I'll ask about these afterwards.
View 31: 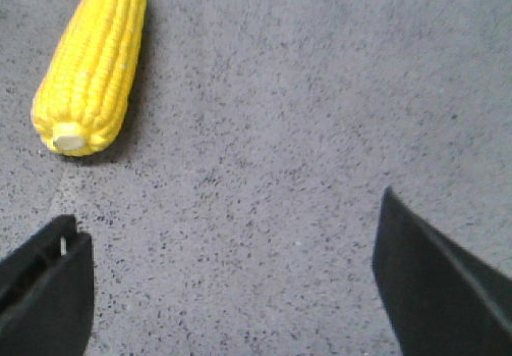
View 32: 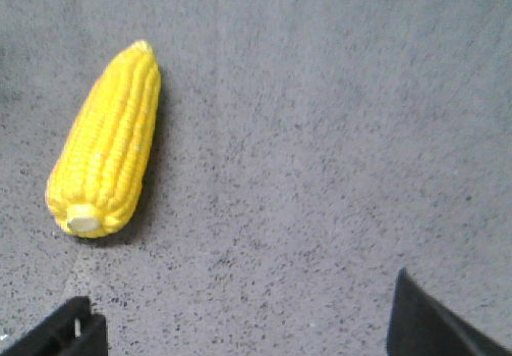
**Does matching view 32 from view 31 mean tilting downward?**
No

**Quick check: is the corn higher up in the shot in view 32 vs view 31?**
No

